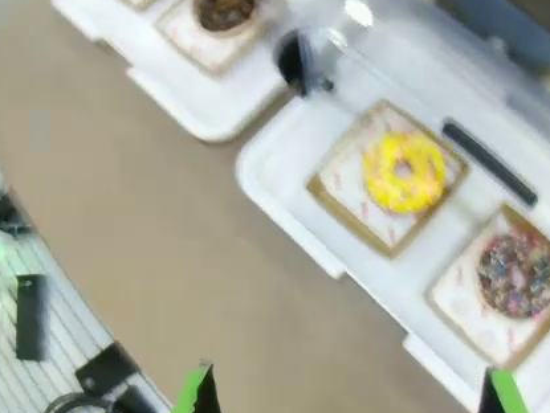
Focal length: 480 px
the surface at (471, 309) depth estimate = 48.4 cm
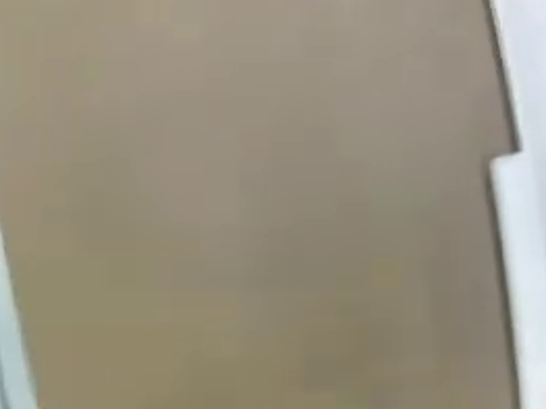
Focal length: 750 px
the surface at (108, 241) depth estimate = 36.4 cm
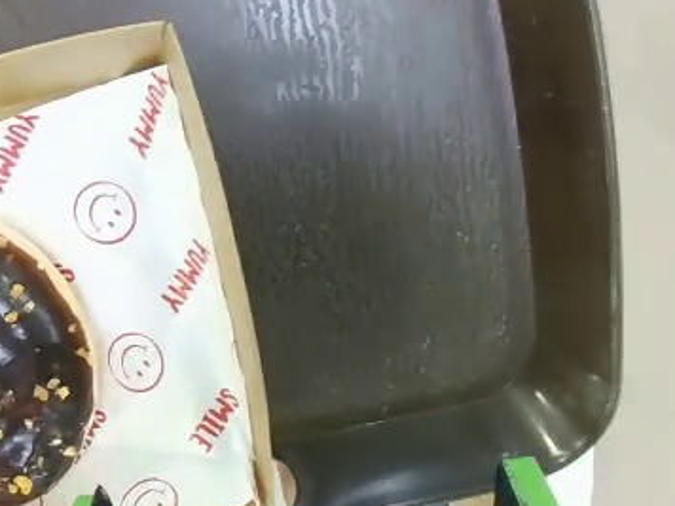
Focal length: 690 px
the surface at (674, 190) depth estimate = 45.1 cm
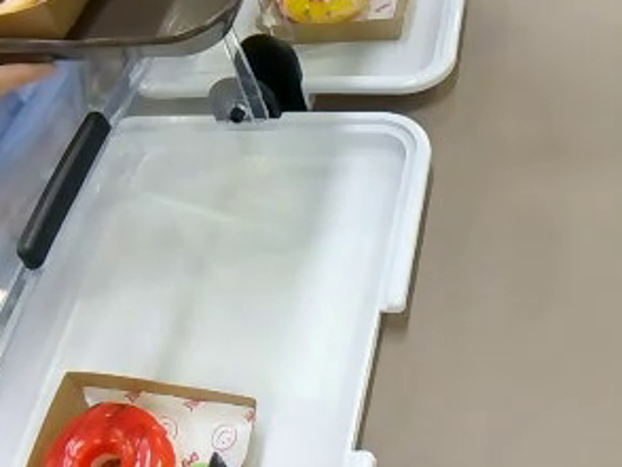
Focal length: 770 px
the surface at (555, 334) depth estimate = 49.2 cm
